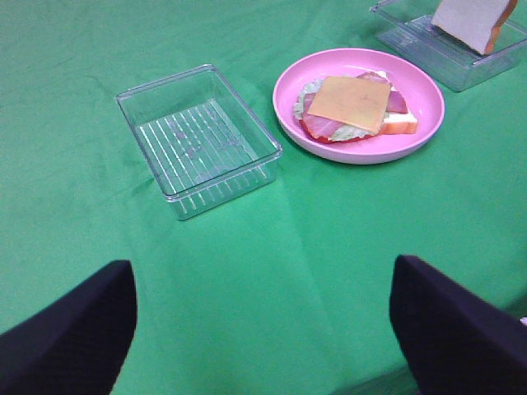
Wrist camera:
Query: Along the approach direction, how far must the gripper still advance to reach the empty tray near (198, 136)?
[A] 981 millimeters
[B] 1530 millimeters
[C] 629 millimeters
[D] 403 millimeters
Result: D
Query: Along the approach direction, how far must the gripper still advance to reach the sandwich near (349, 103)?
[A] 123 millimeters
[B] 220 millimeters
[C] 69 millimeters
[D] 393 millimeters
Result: D
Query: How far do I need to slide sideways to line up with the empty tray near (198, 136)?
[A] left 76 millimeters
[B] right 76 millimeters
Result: A
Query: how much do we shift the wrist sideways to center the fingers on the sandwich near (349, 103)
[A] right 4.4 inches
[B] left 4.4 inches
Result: A
